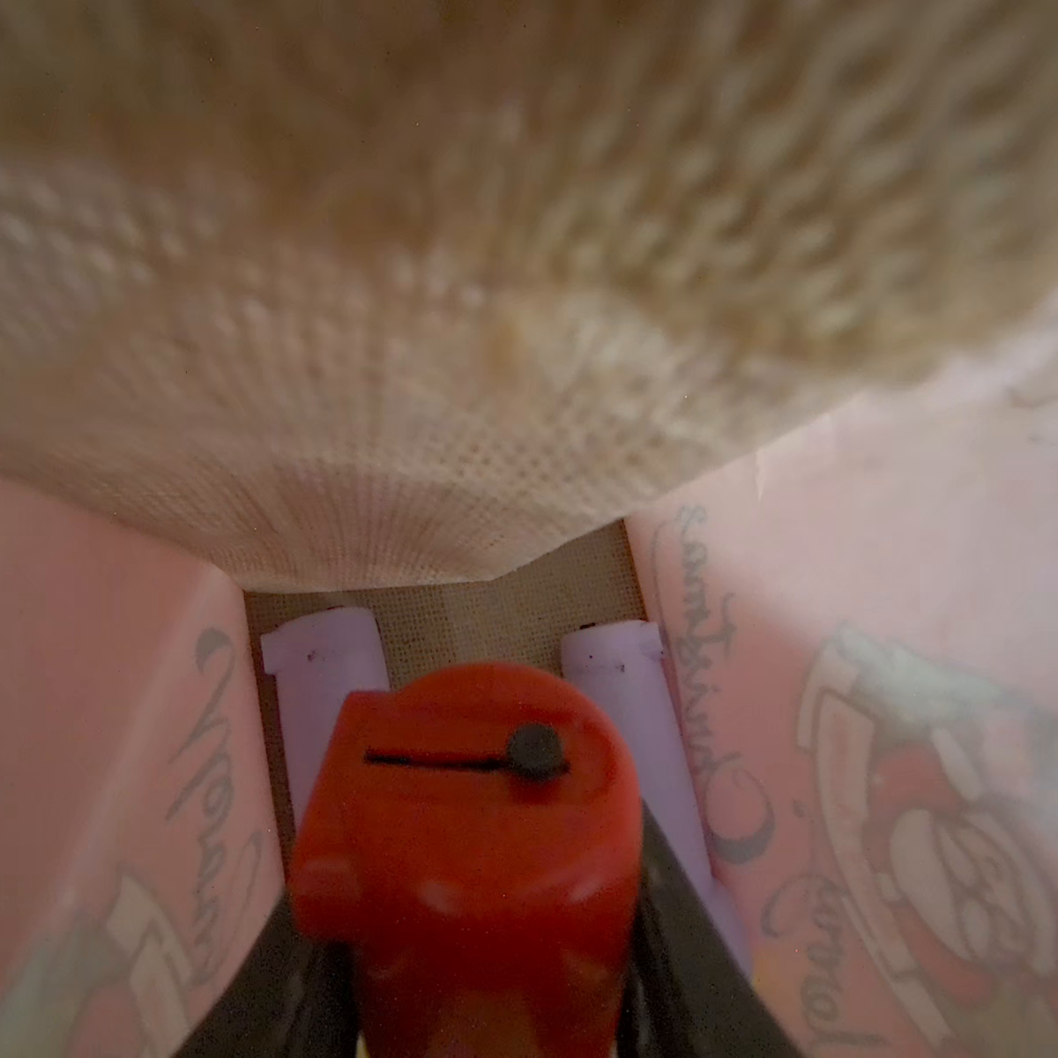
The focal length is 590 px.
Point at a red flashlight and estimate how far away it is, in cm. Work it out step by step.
Position in the image: (465, 807)
Edges: (292, 860), (640, 860)
Size in the image = 640 − 292 = 348 px
Actual size ≈ 3.7 cm
Distance from the camera = focal length × actual size ÷ size in the image = 590 × 3.7 ÷ 348 = 6.3 cm
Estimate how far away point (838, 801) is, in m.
0.18
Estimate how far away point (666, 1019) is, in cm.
6.5
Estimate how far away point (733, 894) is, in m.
0.21
